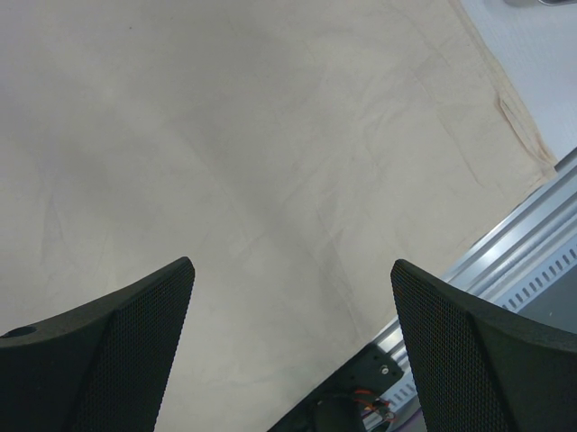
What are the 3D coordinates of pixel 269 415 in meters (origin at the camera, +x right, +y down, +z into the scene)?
(-0.033, 0.252, 0.446)

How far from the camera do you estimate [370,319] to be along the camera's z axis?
42.2cm

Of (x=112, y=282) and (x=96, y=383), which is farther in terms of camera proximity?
(x=112, y=282)

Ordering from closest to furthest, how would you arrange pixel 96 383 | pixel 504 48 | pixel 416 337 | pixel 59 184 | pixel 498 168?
pixel 96 383 < pixel 416 337 < pixel 59 184 < pixel 504 48 < pixel 498 168

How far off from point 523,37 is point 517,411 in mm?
397

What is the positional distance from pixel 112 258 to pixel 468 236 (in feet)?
1.276

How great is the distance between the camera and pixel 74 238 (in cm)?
33.6

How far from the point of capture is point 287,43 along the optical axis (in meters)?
0.311

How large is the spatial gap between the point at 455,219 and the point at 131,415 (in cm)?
38.1

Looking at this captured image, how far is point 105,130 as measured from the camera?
0.310 metres

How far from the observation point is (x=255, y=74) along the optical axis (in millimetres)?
315

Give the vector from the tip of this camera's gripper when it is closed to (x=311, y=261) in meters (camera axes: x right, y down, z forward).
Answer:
(0.020, 0.026, 0.236)

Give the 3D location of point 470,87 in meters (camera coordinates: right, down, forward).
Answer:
(0.176, -0.131, 0.349)

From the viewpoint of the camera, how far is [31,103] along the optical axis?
0.962 feet

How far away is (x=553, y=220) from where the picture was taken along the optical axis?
0.421m

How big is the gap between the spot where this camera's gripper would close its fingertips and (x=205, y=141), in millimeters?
216

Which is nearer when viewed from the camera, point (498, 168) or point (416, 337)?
point (416, 337)

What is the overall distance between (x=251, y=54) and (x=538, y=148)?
324mm

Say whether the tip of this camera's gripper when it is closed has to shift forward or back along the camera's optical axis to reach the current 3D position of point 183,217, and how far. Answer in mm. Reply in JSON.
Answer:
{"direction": "forward", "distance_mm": 197}

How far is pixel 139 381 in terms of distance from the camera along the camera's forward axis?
0.100 meters

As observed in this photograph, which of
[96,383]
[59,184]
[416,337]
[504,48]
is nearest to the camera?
[96,383]

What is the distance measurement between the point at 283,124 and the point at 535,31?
0.879ft

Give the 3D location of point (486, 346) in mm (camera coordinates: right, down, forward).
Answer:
(43, 29, 77)

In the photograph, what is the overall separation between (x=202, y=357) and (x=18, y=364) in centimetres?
37.7

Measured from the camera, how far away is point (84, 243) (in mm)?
339

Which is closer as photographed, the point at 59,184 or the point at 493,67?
the point at 59,184

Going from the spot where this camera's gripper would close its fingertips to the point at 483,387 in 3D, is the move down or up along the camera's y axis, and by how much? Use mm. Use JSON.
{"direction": "down", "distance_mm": 18}
